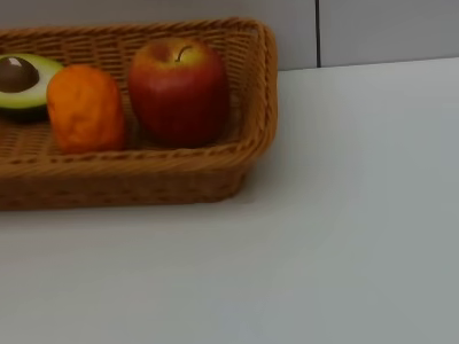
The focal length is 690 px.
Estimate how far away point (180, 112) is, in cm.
54.2
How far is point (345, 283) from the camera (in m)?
0.486
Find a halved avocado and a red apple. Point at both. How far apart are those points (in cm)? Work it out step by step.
Halved avocado: pixel (9, 83), depth ≈ 58.3 cm
Red apple: pixel (177, 77), depth ≈ 53.1 cm
Gap across the image ≈ 14.8 cm
Depth gap = 58.3 − 53.1 = 5.2 cm
Total distance = √(gap across the image² + depth gap²) = √(14.8² + 5.2²) = 15.7 cm
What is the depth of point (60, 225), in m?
0.545
